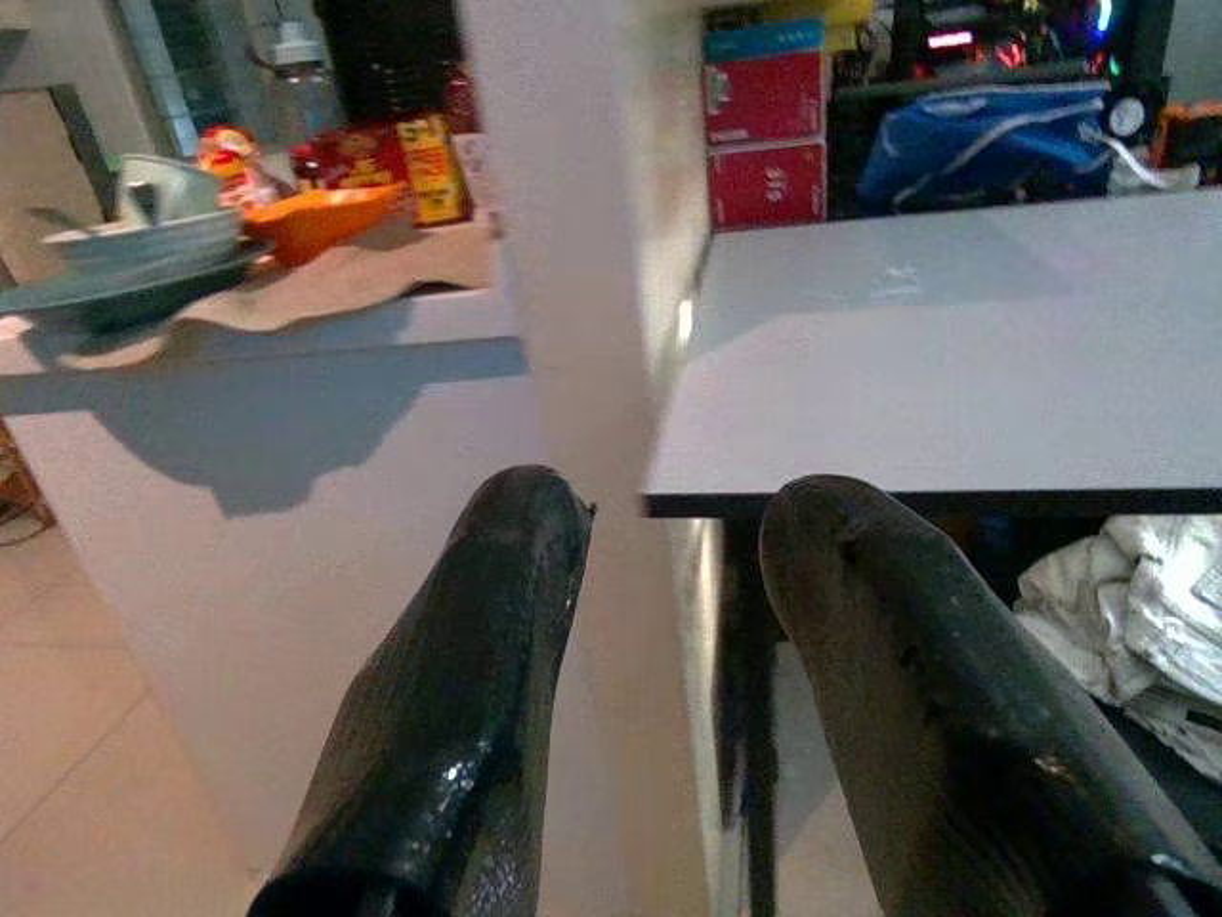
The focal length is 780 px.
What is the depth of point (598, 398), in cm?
53.8
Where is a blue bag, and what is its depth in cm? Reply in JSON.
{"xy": [965, 144], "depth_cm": 96.7}
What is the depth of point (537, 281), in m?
0.504
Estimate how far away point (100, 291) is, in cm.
59.0
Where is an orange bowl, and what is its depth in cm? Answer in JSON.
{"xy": [302, 224], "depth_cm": 69.4}
